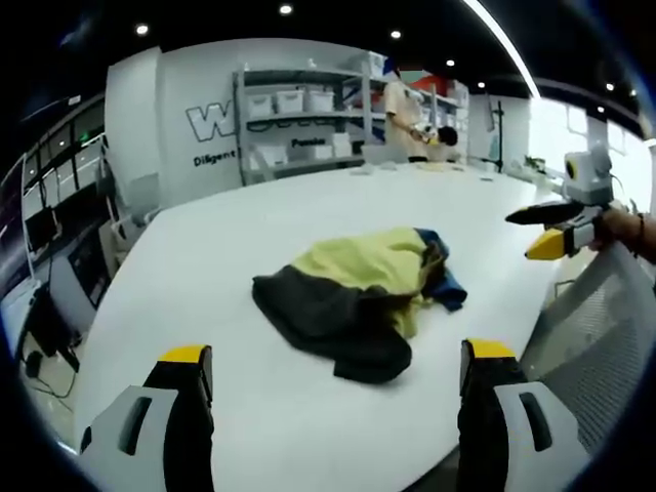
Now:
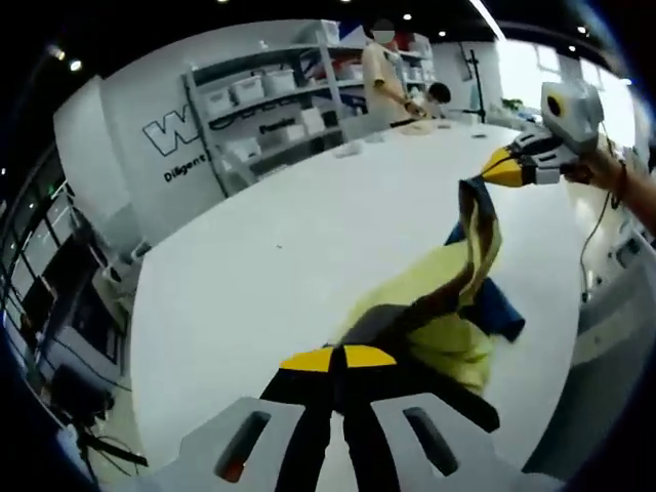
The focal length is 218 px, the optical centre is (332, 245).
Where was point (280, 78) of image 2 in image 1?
[320, 98]
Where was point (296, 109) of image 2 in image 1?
[329, 131]
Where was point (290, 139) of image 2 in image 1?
[316, 157]
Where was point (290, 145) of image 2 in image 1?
[315, 162]
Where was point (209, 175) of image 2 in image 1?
[235, 171]
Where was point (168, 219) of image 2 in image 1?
[187, 200]
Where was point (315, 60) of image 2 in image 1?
[356, 89]
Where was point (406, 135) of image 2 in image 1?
[419, 169]
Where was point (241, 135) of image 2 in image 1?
[273, 142]
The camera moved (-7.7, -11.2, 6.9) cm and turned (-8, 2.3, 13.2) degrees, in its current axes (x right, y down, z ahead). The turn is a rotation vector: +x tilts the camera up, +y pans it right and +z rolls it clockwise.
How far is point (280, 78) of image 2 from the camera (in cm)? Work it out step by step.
Match in image 1: (320, 98)
Lens distortion: too large to triangulate
Depth ≈ 167.3 cm
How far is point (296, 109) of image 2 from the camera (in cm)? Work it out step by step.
Match in image 1: (329, 131)
Lens distortion: too large to triangulate
Depth ≈ 250.1 cm
